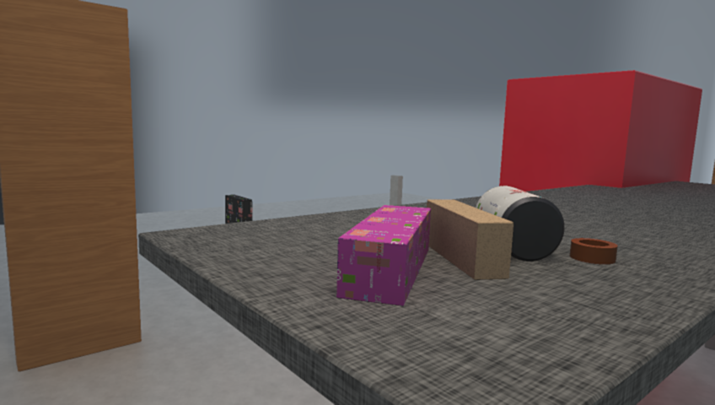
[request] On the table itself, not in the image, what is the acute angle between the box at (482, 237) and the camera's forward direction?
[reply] 11 degrees.
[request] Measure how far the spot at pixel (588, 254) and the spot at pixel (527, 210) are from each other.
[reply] 9.1 cm.
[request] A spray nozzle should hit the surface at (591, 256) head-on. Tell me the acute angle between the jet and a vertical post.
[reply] 90 degrees.
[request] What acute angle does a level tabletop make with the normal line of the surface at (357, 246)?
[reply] 0 degrees.
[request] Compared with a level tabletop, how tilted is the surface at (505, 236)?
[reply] 90 degrees.
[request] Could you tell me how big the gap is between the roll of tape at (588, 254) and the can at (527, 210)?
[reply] 2.4 cm.
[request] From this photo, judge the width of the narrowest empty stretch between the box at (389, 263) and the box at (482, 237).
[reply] 0.8 cm.
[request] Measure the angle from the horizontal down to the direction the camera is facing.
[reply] 9 degrees.
